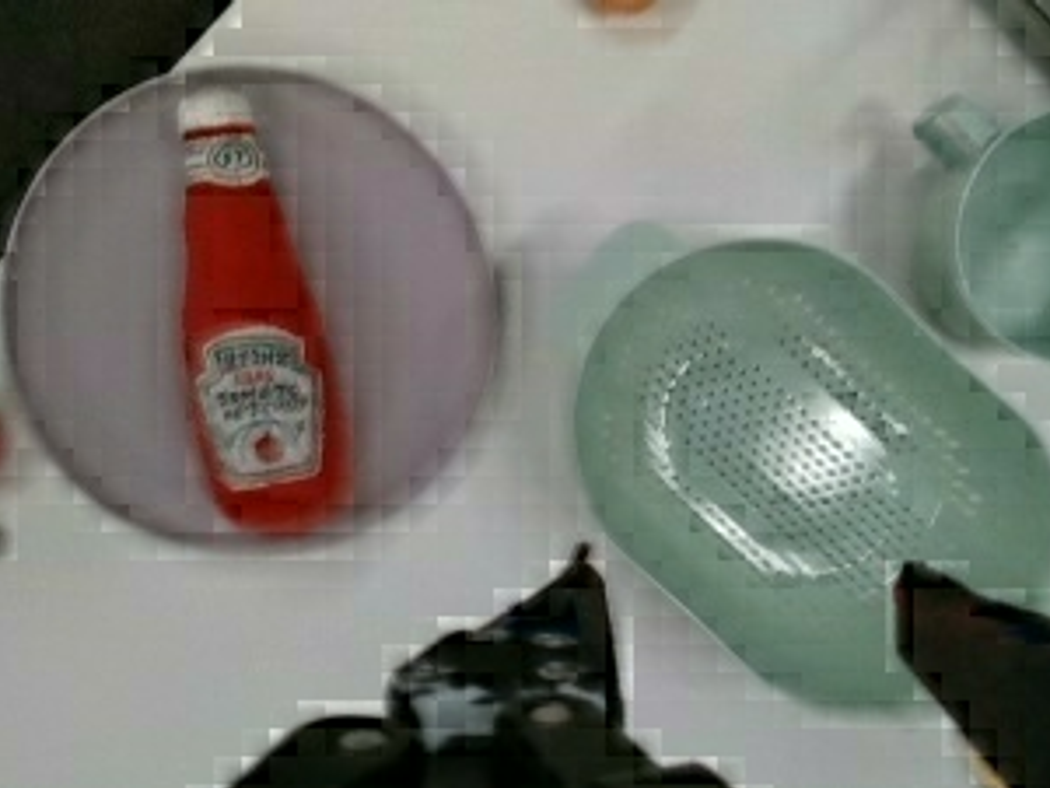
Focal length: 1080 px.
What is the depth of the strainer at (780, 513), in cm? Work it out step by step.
True size ≈ 17.7 cm
Edges: (690, 609), (940, 345)
Size in pixels = √((940 - 690)² + (609 - 345)²) = 364 px
Distance from the camera = focal length · true size / size in pixels = 1080 · 17.7 / 364 = 52.5 cm
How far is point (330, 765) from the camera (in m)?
0.10
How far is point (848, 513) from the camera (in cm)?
54.4
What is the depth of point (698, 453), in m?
0.55
